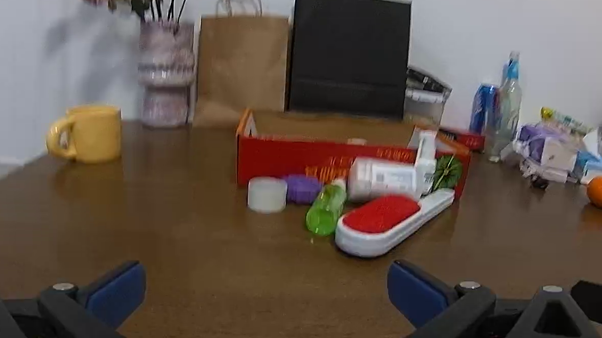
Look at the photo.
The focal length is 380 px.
**Does the yellow mug fall inside the right half of the frame?**
no

**Sliding the white bottle seen at <427, 148> toward the white lid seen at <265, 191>? Push it right or left, as the camera sees it?**
left

**Which direction word would mislead someone about where the white lid is relative to the yellow mug, right or left?**
left

